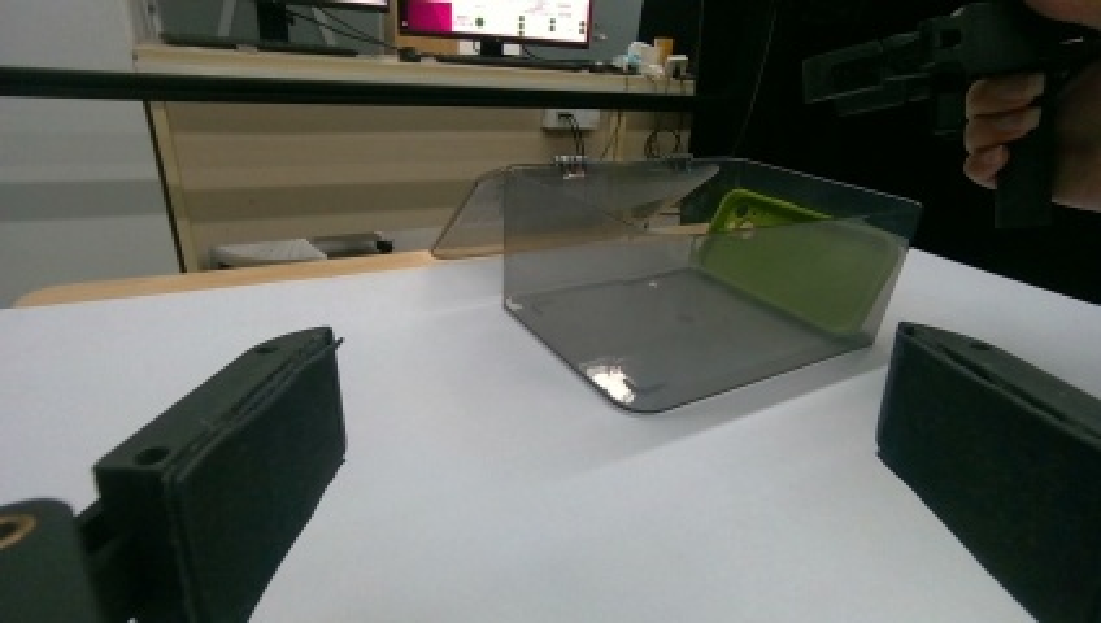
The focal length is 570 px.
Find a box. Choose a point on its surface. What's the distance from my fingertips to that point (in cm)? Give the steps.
Where the fingertips would meet: pixel (599, 349), depth ≈ 11.4 cm
Box: pixel (702, 271), depth ≈ 26.7 cm
Ahead = object depth - fingertip depth = 26.7 - 11.4 = 15.3 cm
Right of the fingertips ≈ 6.2 cm
Down from the fingertips ≈ -2.7 cm
Total distance = √(ahead² + right² + down²) = √(15.3² + 6.2² + (-2.7)²) = 16.7 cm
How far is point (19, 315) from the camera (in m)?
0.342
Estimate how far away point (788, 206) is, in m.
0.428
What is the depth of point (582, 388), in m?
0.314
